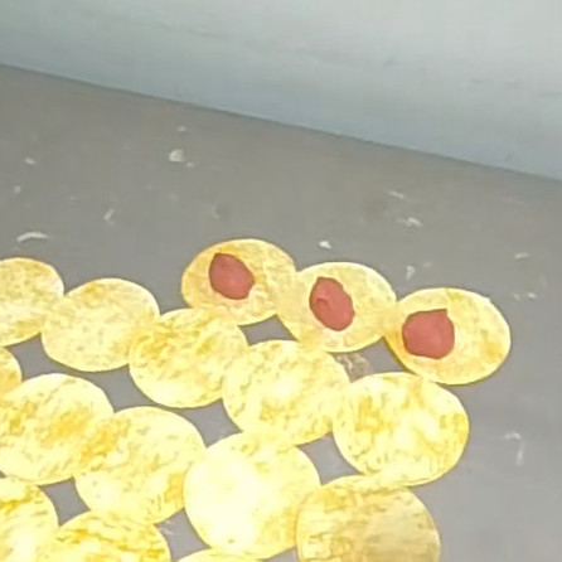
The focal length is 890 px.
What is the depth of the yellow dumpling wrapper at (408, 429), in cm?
58.1
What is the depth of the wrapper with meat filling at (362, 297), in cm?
64.2
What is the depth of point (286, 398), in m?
0.604
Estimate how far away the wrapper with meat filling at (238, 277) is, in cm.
66.9
